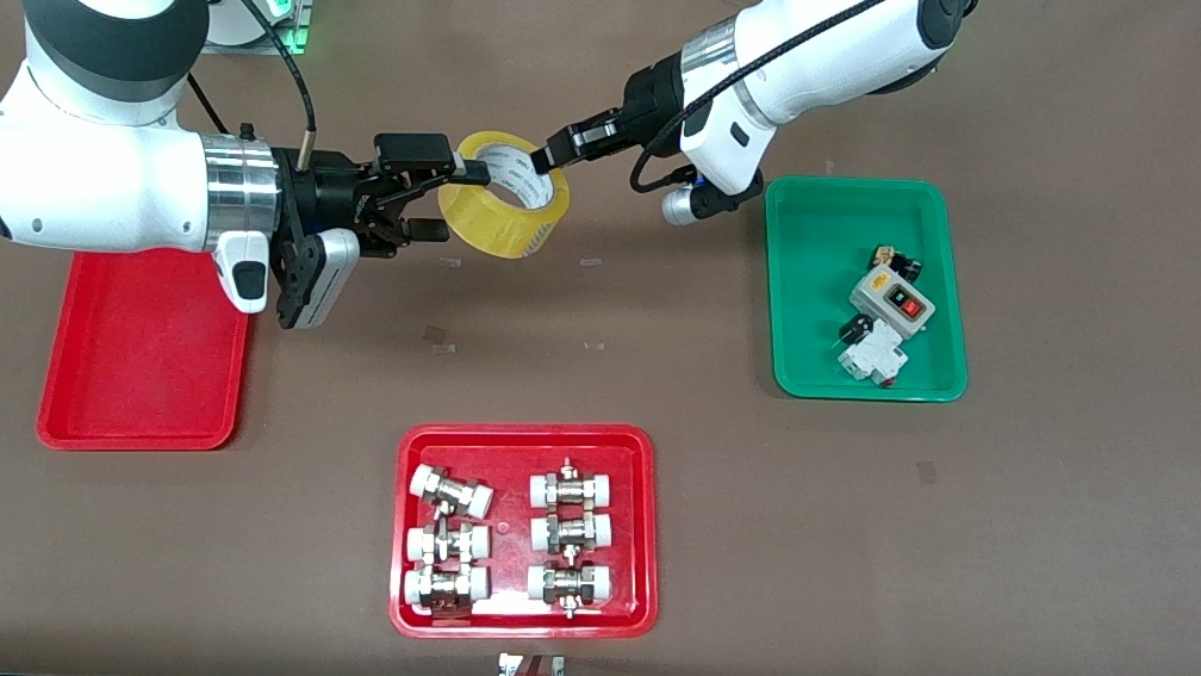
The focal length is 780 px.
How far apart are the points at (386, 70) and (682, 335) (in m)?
0.639
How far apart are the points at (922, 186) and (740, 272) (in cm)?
30.4
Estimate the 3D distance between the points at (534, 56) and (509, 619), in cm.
84.8
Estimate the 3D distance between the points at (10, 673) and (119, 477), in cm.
25.8
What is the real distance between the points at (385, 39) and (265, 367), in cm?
57.1
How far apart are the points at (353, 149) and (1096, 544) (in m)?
1.182
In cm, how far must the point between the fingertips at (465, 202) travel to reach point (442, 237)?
4.6
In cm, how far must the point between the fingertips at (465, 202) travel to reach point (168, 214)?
25.0
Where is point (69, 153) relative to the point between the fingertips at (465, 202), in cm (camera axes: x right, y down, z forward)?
-22.8, -0.1, -20.2
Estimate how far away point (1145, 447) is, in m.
1.058
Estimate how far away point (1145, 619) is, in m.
0.987
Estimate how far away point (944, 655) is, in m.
0.978
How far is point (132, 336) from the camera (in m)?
1.109
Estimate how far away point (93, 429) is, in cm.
106.3
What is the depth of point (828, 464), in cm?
104.9
